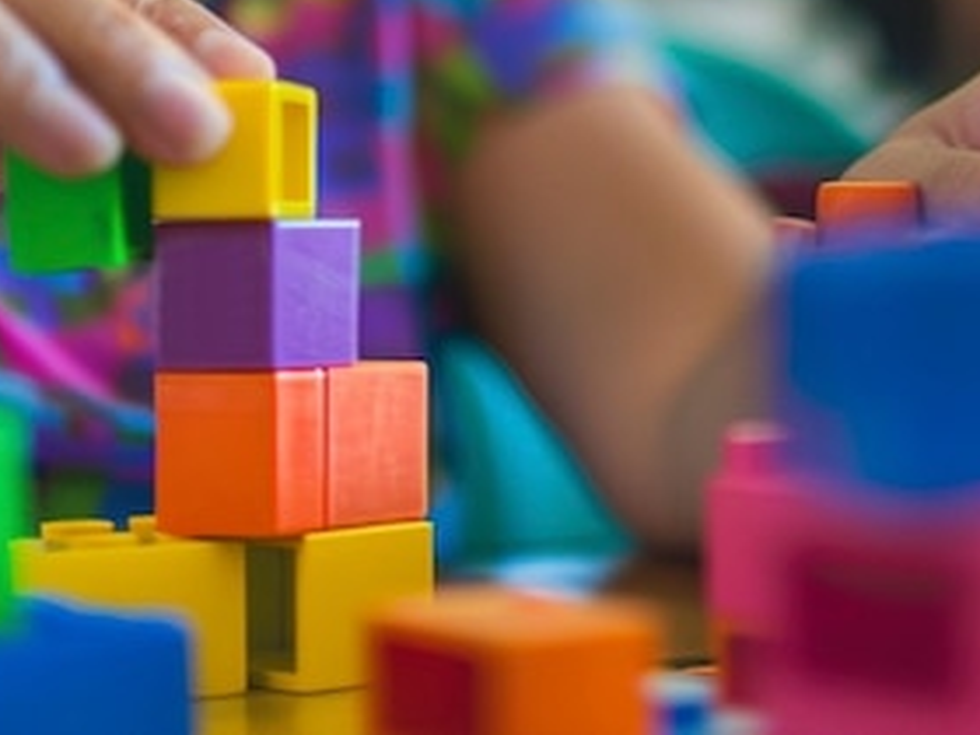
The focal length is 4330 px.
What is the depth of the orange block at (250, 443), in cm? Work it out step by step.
Opposite edges: (156, 455), (326, 455)
True size ~ 3.0 cm
Size in the image = 326 - 156 = 170 px
Depth = focal length * true size / size in the image = 4330 * 3.0 / 170 = 76.4 cm
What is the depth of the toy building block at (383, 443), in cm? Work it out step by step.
Opposite edges: (378, 361), (376, 523)
True size ~ 2.9 cm
Size in the image = sqrt((378 - 376)**2 + (523 - 361)**2) = 162 px
Depth = focal length * true size / size in the image = 4330 * 2.9 / 162 = 77.5 cm
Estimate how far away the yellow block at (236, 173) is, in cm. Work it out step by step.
Opposite edges: (153, 168), (317, 166)
True size ~ 2.8 cm
Size in the image = sqrt((317 - 153)**2 + (168 - 166)**2) = 164 px
Depth = focal length * true size / size in the image = 4330 * 2.8 / 164 = 73.9 cm
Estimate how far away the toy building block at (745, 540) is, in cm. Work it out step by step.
Opposite edges: (756, 422), (727, 633)
True size ~ 3.4 cm
Size in the image = sqrt((756 - 727)**2 + (633 - 422)**2) = 213 px
Depth = focal length * true size / size in the image = 4330 * 3.4 / 213 = 69.1 cm
